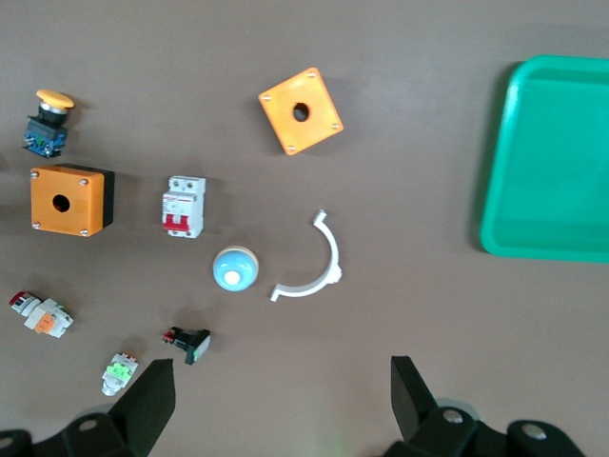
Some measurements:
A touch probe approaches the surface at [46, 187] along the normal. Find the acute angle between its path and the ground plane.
~86 degrees

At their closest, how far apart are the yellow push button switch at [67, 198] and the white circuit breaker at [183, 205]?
~3.3 inches

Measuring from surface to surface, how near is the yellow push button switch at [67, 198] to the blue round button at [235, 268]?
~5.9 inches

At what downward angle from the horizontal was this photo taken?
~74 degrees

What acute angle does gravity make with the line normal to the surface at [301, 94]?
~0 degrees

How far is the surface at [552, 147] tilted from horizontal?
~0 degrees

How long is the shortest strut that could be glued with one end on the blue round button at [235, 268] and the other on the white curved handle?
~1.3 inches

